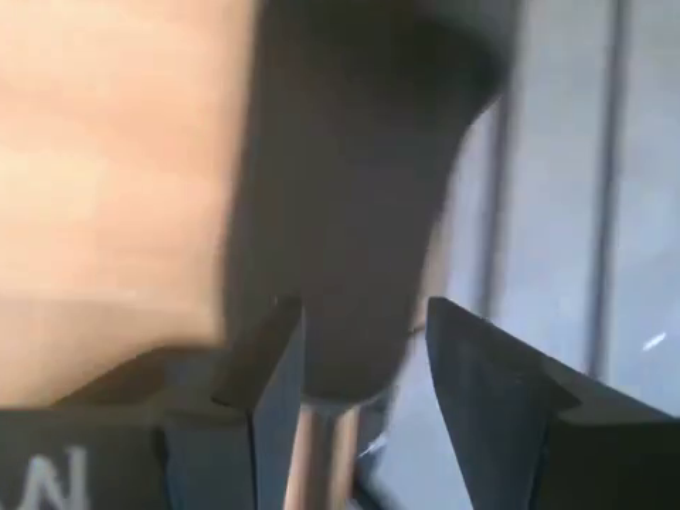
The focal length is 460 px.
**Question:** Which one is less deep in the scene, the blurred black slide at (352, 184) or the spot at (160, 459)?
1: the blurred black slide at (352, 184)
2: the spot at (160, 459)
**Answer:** 2

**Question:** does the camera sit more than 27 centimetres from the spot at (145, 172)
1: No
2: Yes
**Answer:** 1

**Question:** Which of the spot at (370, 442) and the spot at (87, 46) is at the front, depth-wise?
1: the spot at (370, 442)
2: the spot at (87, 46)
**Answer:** 2

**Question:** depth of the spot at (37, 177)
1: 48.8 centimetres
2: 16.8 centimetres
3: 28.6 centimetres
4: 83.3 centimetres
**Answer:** 2

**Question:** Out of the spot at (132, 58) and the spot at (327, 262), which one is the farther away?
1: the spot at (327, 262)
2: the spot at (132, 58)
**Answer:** 1

